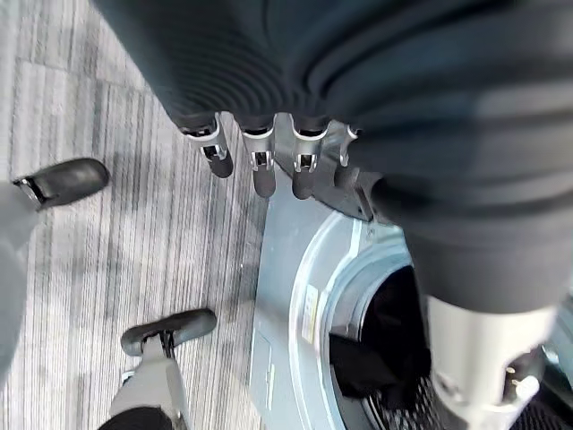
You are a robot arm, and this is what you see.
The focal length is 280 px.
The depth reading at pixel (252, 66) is 6.9 cm.
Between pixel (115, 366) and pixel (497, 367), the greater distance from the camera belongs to pixel (115, 366).
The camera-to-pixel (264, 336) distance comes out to 66.0 cm.
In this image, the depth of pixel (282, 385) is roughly 57.7 cm.
